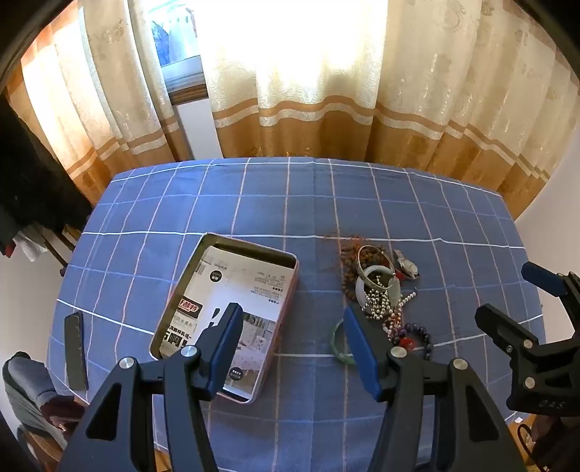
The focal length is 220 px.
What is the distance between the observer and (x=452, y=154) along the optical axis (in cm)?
75.5

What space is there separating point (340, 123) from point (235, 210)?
1.899 feet

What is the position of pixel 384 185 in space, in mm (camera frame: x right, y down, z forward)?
(191, -133, 421)

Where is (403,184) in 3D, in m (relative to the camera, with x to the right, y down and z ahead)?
(0.240, -0.141, 0.424)

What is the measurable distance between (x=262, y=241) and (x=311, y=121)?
0.519 metres

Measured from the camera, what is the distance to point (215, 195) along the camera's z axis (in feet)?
1.350

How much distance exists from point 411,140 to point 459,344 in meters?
0.720

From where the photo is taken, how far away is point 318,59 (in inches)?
18.79

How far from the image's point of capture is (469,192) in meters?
0.424

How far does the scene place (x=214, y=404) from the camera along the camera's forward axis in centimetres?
23.1

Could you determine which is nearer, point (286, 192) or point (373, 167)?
point (286, 192)

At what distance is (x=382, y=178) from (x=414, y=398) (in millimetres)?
453

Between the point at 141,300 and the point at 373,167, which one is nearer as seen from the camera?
the point at 141,300

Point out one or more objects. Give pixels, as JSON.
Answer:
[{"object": "chair", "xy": [29, 392]}]

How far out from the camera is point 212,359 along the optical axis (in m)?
0.072

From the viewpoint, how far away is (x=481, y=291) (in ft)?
0.982

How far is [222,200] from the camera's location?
1.329 feet
